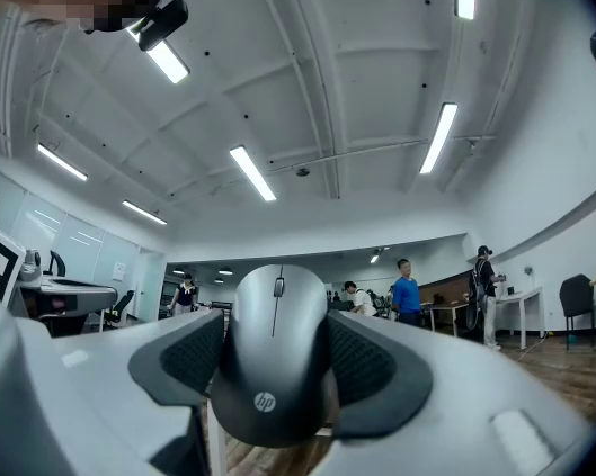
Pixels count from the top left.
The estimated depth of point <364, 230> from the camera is 3.60m.
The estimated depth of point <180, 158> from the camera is 2.63m.
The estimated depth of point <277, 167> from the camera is 3.29m.
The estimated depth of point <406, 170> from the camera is 3.20m.
